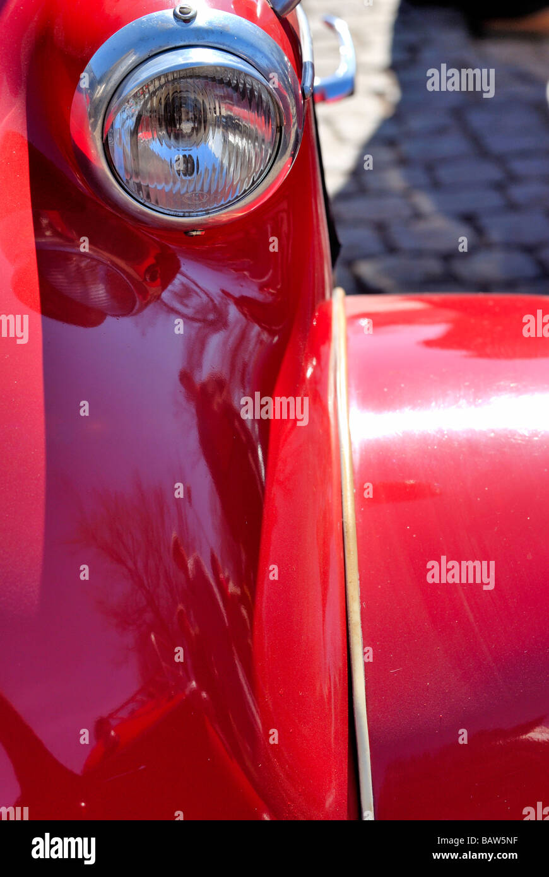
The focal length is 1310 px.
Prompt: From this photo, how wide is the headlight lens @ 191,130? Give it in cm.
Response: My estimate is 16.4 cm.

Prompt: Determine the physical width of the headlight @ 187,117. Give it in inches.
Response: 8.5 in wide.

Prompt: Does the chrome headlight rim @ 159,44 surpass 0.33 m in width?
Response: nope

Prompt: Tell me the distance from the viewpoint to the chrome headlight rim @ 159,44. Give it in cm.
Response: Depth: 120.4 cm.

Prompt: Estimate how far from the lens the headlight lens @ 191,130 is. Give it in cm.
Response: The camera is 121.9 cm from the headlight lens @ 191,130.

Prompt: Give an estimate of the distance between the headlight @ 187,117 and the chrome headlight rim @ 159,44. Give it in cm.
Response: Estimated: 7.0 cm.

